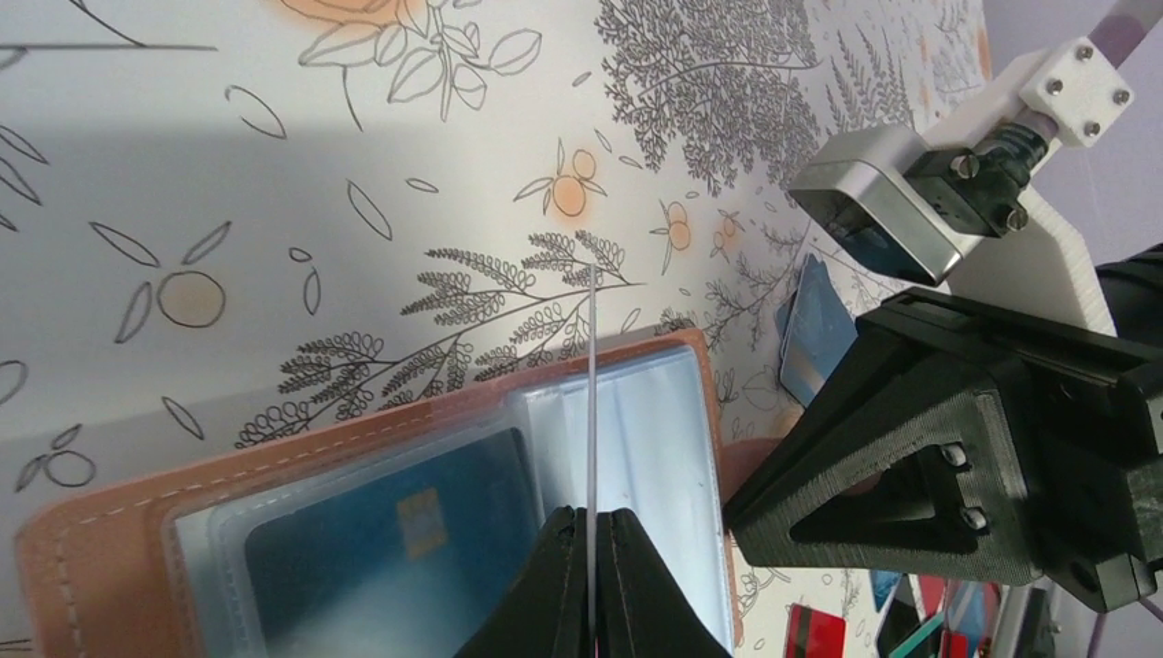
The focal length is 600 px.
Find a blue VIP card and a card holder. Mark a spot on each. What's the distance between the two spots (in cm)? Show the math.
Blue VIP card: pixel (381, 569), depth ≈ 10.1 cm
Card holder: pixel (332, 542), depth ≈ 9.5 cm
Gap in the image plane ≈ 0.9 cm
Depth gap = 10.1 − 9.5 = 0.6 cm
Straight-line distance = √(gap in the image plane² + depth gap²) = √(0.9² + 0.6²) = 1.1 cm
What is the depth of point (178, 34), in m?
0.094
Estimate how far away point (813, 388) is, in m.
0.244
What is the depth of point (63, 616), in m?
0.075
